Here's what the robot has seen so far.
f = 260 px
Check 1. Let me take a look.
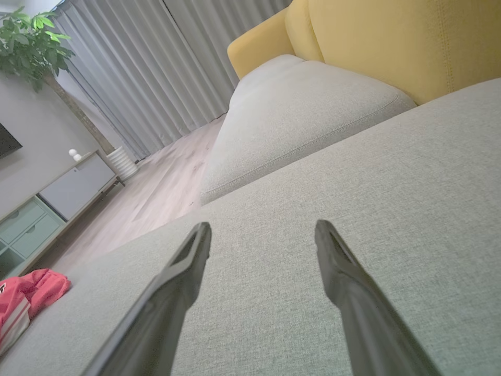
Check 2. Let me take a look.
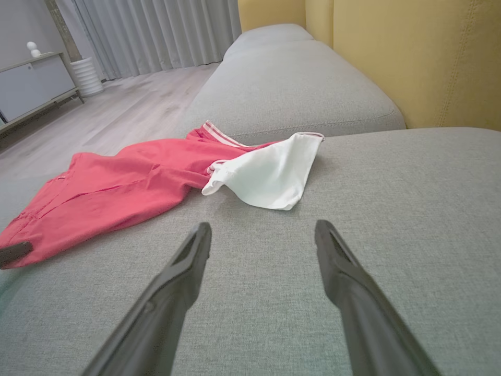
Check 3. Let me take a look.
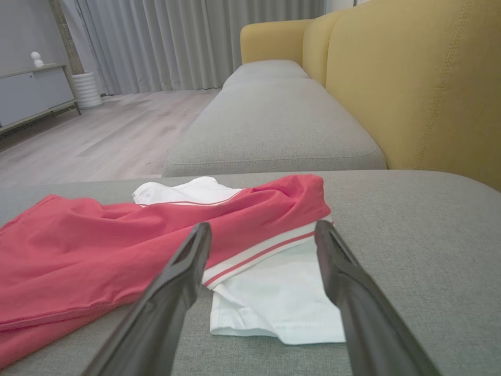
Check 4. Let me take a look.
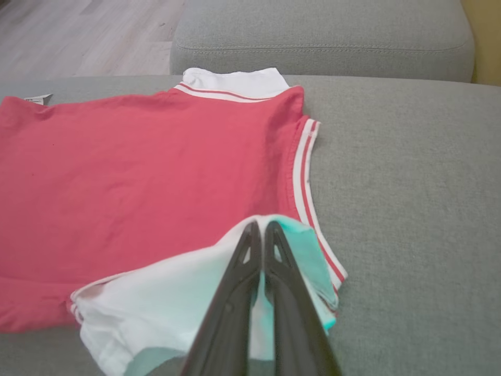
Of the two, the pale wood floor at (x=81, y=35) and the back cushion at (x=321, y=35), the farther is the pale wood floor.
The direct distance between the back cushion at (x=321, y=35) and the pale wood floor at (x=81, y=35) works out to 1.38 m.
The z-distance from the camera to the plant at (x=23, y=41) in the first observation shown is 2.57 m.
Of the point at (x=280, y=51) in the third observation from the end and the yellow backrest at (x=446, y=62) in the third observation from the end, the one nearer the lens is the yellow backrest at (x=446, y=62) in the third observation from the end.
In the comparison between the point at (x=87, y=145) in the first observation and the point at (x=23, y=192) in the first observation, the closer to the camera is the point at (x=23, y=192) in the first observation.
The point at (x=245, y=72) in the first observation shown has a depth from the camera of 2.69 m.
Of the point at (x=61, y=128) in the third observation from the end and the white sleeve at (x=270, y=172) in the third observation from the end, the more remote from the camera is the point at (x=61, y=128) in the third observation from the end.
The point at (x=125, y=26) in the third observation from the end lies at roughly 3.34 m from the camera.
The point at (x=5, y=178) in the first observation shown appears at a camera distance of 2.23 m.
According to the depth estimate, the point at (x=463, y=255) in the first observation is 0.16 m from the camera.
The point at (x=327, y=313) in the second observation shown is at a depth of 0.17 m.
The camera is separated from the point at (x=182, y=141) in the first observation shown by 3.56 m.
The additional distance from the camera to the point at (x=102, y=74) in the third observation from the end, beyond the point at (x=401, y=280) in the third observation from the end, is 3.43 m.
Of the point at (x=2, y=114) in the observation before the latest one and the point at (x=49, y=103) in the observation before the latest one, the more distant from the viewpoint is the point at (x=49, y=103) in the observation before the latest one.
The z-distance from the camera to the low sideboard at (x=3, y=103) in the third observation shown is 1.95 m.
